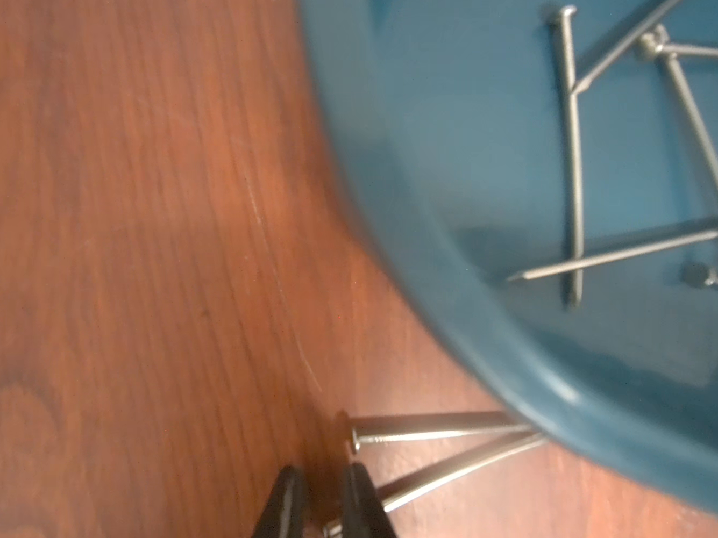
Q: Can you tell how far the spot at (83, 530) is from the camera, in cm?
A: 9
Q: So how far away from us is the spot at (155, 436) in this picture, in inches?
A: 4
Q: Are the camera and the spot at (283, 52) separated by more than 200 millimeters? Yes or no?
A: no
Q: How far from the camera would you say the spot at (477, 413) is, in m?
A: 0.11
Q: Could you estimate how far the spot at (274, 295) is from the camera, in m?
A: 0.09
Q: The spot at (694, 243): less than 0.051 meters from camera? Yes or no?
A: no
